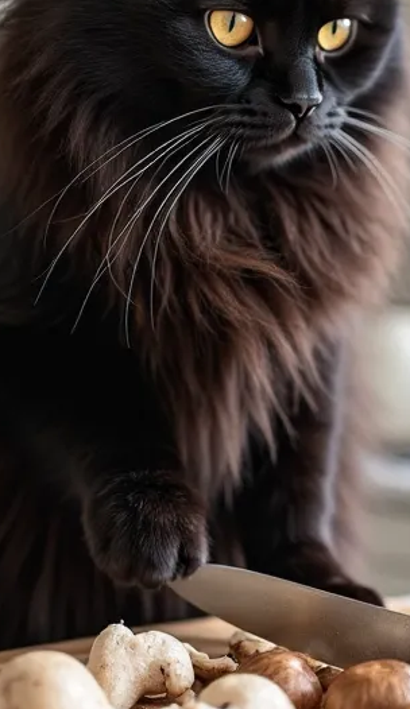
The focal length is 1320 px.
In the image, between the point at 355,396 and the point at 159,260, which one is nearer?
the point at 159,260

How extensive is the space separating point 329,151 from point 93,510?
1.16 ft

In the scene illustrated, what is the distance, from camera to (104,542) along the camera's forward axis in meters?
0.91

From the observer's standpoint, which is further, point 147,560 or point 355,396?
point 355,396

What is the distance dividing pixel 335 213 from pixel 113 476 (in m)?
0.32

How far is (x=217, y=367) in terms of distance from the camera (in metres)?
1.06

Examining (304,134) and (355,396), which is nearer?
(304,134)

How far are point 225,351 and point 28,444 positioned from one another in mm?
174

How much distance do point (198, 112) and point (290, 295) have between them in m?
0.21

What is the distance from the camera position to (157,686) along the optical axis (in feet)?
2.51

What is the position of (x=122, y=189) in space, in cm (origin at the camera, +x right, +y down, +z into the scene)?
(-6, -13, 100)

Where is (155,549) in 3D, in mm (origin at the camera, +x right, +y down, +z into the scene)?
(-33, 133, 897)

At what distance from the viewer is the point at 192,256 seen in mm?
1036

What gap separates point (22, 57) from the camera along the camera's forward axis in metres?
1.03

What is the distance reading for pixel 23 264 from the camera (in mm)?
1024

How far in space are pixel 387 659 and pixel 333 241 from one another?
46 cm

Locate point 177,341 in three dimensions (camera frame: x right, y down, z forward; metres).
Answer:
(-0.02, -0.01, 1.04)

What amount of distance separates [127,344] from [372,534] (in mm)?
1310

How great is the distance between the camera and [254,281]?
1.09m

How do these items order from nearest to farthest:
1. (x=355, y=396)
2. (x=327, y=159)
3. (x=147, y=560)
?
(x=147, y=560), (x=327, y=159), (x=355, y=396)

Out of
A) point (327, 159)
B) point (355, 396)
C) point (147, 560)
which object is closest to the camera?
point (147, 560)

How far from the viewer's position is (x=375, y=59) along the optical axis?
1.08 metres

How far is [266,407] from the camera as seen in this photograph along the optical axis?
110 cm
